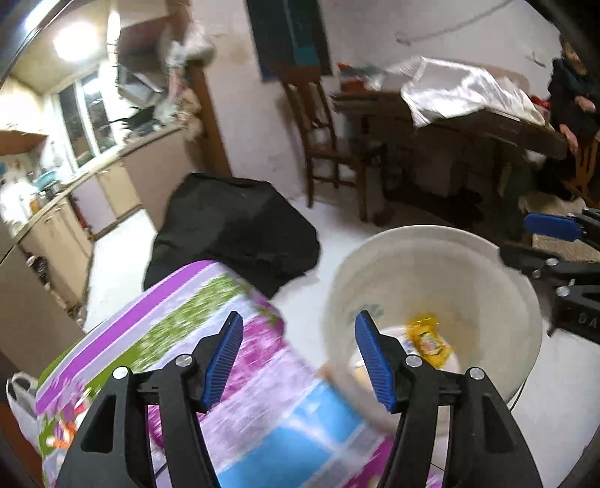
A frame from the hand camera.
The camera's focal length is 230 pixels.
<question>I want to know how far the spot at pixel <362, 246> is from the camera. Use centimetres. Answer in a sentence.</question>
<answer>Along the camera's viewing axis, the spot at pixel <362, 246> is 25.7 centimetres out.</answer>
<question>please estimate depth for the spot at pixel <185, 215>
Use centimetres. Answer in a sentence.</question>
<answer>The depth of the spot at pixel <185, 215> is 108.5 centimetres.</answer>
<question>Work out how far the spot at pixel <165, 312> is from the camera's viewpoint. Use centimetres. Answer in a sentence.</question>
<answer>Measured from the camera, the spot at pixel <165, 312> is 31.6 centimetres away.</answer>
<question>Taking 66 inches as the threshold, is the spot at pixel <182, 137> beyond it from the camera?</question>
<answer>Nope</answer>
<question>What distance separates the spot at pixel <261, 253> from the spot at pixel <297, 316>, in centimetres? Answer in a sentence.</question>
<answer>The distance separating the spot at pixel <261, 253> and the spot at pixel <297, 316> is roughly 31.7 centimetres.</answer>
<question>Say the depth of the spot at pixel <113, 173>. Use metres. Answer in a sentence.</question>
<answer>From the viewpoint of this photo, the spot at pixel <113, 173> is 1.964 metres away.</answer>
